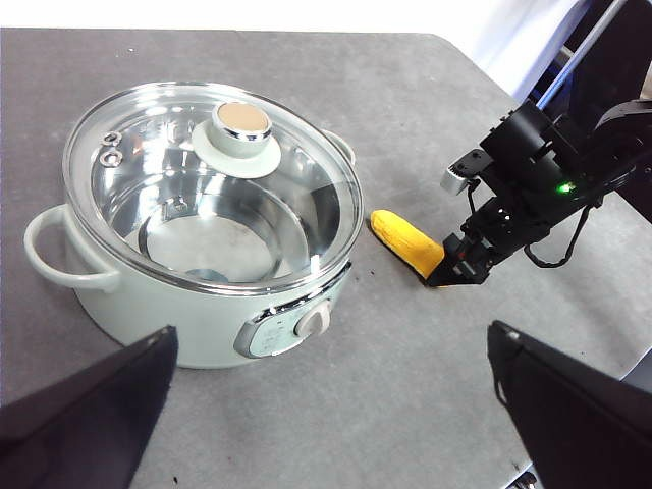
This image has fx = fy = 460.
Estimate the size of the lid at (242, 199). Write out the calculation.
Physical size ~ 23.5 cm
Edges: (70, 138), (355, 239)
Apparent size = sqrt((355 - 70)**2 + (239 - 138)**2) = 302 px
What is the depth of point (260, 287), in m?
0.32
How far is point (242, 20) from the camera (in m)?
0.84
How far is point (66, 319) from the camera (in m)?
0.41
